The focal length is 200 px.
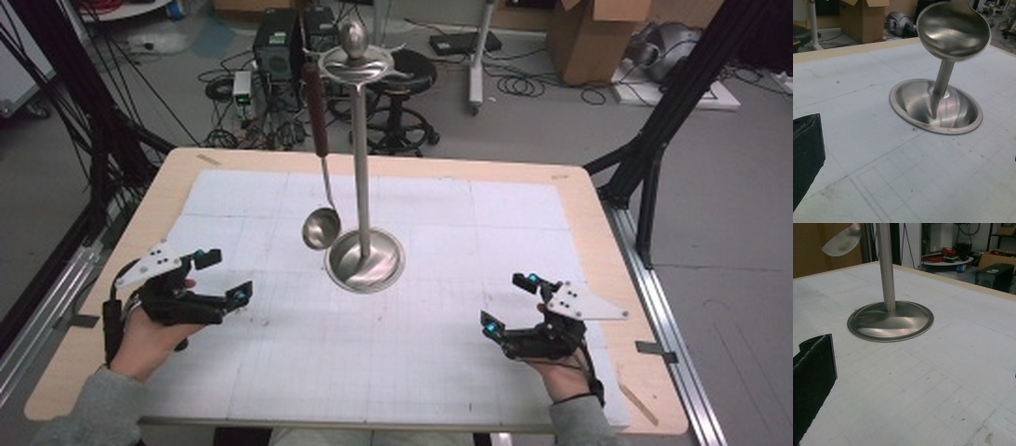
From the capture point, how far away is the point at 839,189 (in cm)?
18.0

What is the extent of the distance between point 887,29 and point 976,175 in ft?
8.443

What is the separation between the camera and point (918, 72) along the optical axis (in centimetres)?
40.8

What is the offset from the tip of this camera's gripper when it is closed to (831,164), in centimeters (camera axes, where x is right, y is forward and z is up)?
(-8.0, 8.7, -4.5)

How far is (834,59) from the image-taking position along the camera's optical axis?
39.0 centimetres

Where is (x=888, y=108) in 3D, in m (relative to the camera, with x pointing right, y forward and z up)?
(-0.024, 0.292, 0.005)

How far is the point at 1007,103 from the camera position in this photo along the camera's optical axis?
1.195 feet

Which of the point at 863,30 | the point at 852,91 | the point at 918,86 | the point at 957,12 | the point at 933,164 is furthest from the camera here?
the point at 863,30

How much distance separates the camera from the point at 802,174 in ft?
0.236

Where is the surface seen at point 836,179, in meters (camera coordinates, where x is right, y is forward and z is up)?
(-0.064, 0.188, -0.064)

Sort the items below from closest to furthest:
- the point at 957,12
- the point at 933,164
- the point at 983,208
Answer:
the point at 983,208, the point at 933,164, the point at 957,12

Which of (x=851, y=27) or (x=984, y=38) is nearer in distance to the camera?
(x=984, y=38)

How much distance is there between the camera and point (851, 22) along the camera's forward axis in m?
2.259

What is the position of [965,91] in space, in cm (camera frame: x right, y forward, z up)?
(11.2, 37.4, 3.7)

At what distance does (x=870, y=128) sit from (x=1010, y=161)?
17.6cm

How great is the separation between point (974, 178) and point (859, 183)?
4.76 inches

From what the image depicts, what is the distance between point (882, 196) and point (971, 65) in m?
0.401

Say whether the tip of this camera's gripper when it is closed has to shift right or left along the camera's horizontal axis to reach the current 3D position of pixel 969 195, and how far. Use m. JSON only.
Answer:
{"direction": "right", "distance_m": 0.057}

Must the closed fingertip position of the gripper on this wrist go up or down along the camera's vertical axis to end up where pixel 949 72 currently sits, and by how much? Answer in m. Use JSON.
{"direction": "up", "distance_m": 0.064}

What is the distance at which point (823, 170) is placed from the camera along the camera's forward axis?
193 mm

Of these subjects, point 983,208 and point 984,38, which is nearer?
point 983,208

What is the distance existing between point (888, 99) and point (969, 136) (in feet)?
0.425

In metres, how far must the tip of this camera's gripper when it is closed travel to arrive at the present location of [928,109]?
0.184

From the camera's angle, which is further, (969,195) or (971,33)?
(971,33)

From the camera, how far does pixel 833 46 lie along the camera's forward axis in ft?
6.778

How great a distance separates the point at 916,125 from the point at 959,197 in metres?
0.104

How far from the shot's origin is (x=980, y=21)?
25.2 cm
